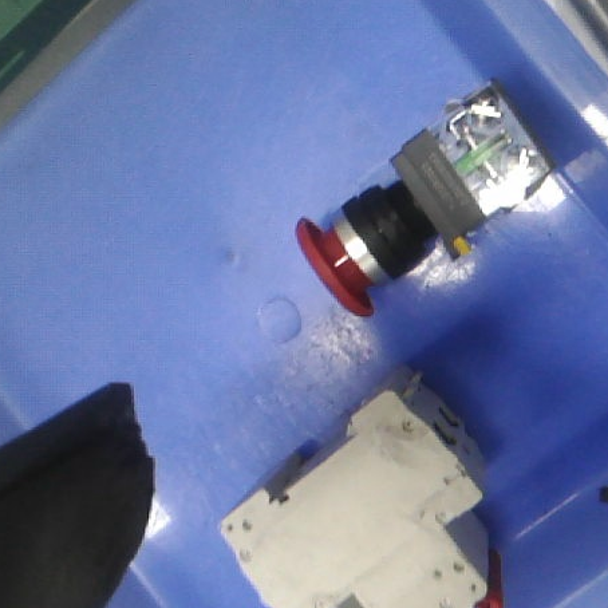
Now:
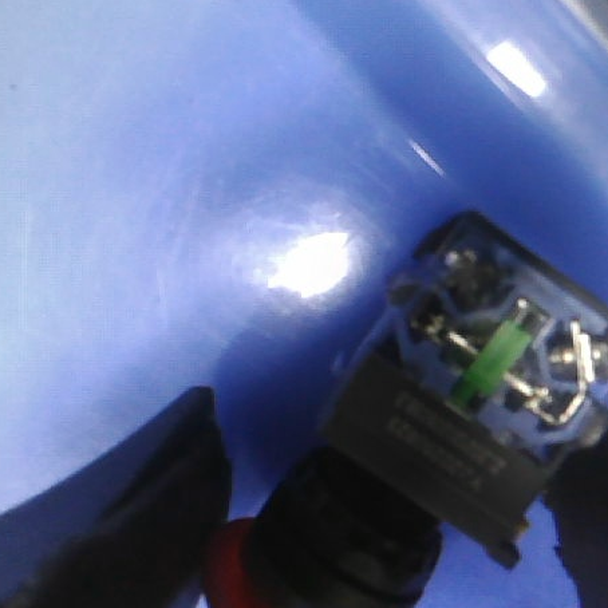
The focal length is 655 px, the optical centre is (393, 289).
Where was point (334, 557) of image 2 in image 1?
[368, 229]
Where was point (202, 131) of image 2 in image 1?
[328, 40]
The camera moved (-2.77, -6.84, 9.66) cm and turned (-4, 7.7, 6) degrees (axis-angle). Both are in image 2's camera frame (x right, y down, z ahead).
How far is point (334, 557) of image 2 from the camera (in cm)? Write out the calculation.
Match in image 1: (368, 229)
Lens distortion: small
Corrected for the turn = (368, 229) rotated by (4, -7.7, -6) degrees = (270, 189)
Shift in y = 189 - 557 = -368 px
Pixels from centre = 189 - 289 = -100 px
Depth = (focal length * move down - pixels from centre * move ahead) / shift = (655 * (-6.84) - (-100) * 9.66) / (-368) = (-4480.2 - (-966)) / (-368) = -3514.2 / (-368) = 9.5 cm
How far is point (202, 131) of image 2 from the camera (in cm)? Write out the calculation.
Match in image 1: (328, 40)
Lens distortion: small
Corrected for the turn = (328, 40) rotated by (4, -7.7, -6) degrees = (204, -8)
Shift in y = -8 - 131 = -139 px
Pixels from centre = -8 - 289 = -297 px
Depth = (focal length * move down - pixels from centre * move ahead) / shift = (655 * (-6.84) - (-297) * 9.66) / (-139) = (-4480.2 - (-2869.02)) / (-139) = -1611.18 / (-139) = 11.6 cm
